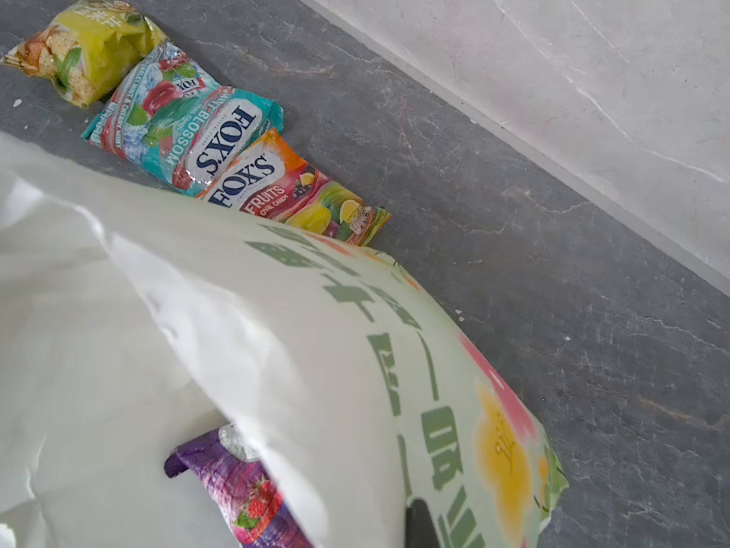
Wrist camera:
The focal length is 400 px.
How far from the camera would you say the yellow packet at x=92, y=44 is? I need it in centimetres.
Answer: ~42.2 cm
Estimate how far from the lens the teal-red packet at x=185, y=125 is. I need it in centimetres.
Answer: ~41.1 cm
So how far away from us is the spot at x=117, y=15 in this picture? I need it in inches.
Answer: ~17.3 in
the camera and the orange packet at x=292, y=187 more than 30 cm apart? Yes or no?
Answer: yes
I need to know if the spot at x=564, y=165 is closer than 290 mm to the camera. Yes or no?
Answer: no
